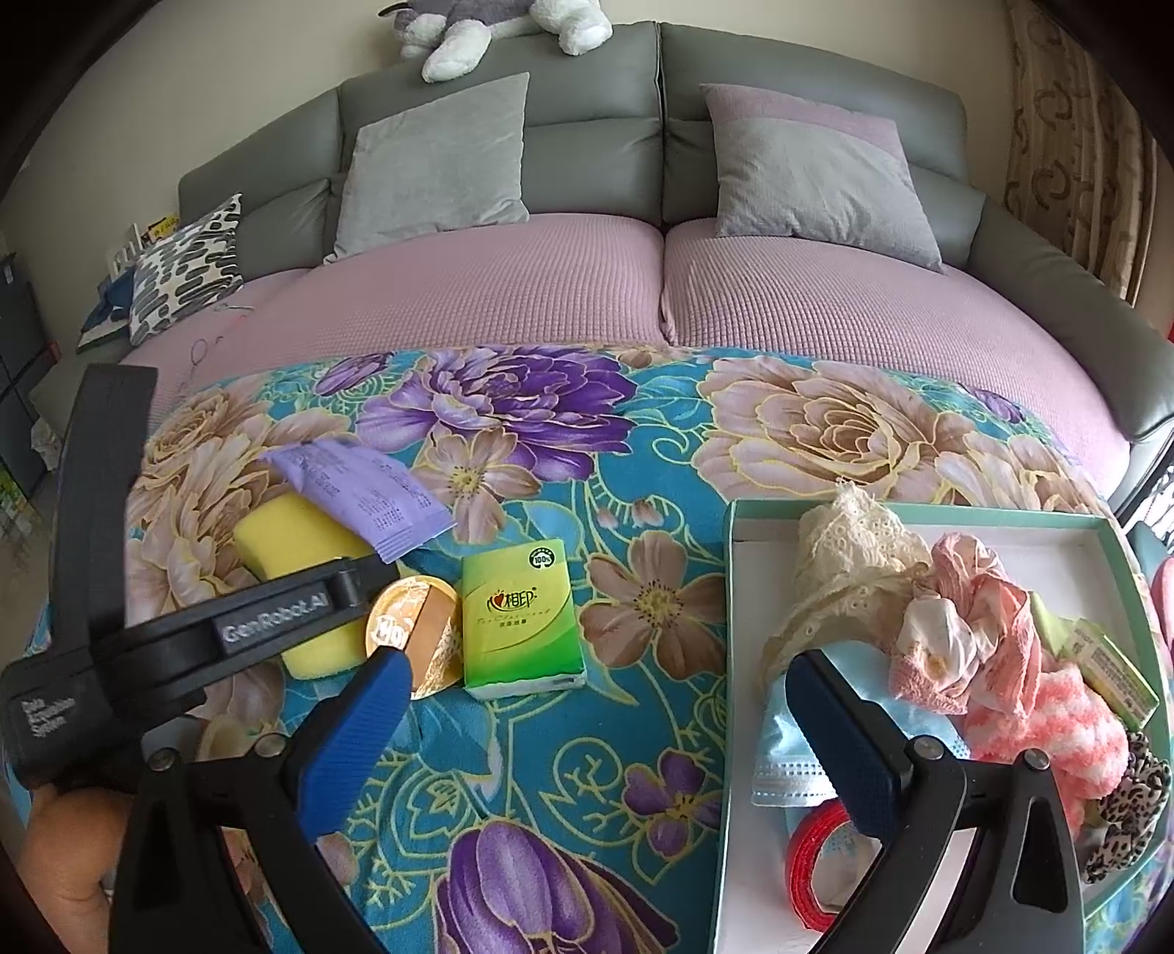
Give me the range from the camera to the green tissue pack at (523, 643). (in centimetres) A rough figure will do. 17
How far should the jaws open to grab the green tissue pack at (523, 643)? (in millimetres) 46
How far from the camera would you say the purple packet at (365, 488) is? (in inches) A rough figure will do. 7
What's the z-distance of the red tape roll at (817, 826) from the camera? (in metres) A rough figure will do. 0.11
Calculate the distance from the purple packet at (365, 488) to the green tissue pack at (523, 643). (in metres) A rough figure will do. 0.10
